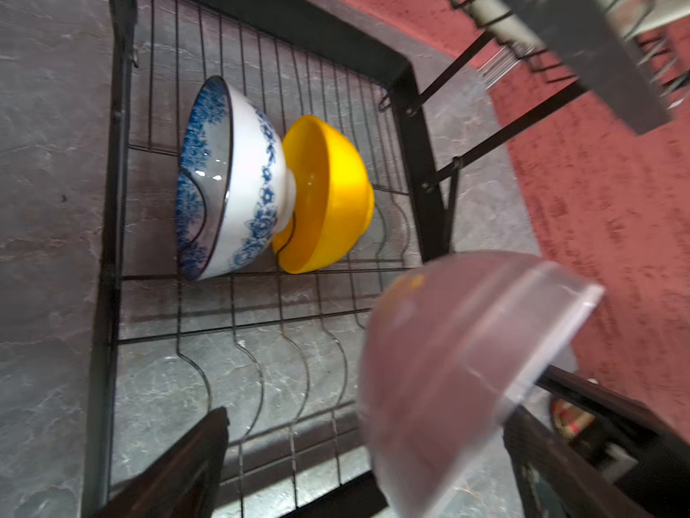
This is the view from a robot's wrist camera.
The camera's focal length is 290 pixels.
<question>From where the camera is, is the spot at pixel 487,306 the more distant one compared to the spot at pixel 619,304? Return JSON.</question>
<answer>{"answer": false}</answer>
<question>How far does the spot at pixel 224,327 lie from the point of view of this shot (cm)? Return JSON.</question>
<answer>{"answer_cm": 23.8}</answer>
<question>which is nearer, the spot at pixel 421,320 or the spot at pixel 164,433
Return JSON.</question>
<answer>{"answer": "spot at pixel 421,320"}</answer>
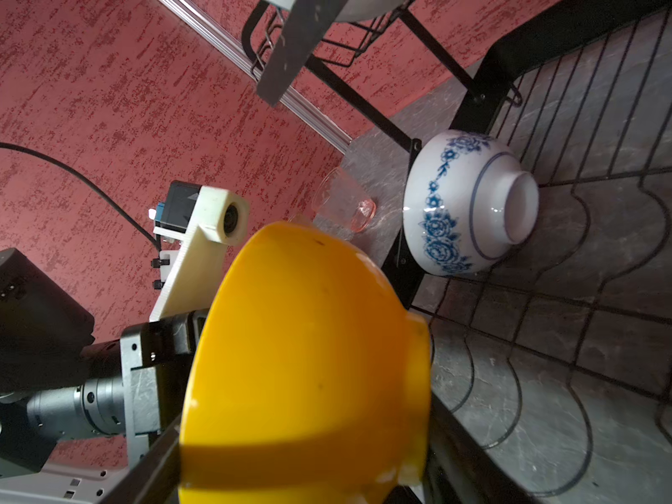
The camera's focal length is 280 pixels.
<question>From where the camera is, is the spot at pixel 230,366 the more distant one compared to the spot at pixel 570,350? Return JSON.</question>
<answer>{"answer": false}</answer>
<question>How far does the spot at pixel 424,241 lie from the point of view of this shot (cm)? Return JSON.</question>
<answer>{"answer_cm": 22.5}</answer>
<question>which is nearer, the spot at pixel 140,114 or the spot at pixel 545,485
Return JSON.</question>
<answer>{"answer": "spot at pixel 545,485"}</answer>
